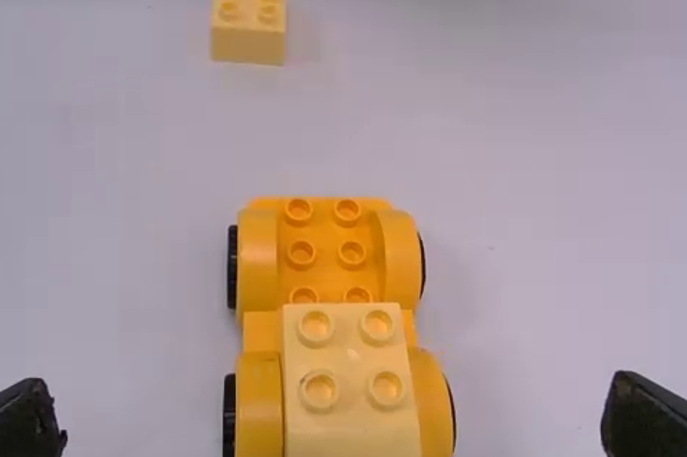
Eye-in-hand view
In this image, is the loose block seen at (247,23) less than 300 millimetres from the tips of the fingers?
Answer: Yep.
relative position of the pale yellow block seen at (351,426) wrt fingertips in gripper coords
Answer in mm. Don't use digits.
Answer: Right five millimetres / down thirty-three millimetres / forward twenty-six millimetres.
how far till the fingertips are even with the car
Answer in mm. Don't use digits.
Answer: Eighty-four millimetres.
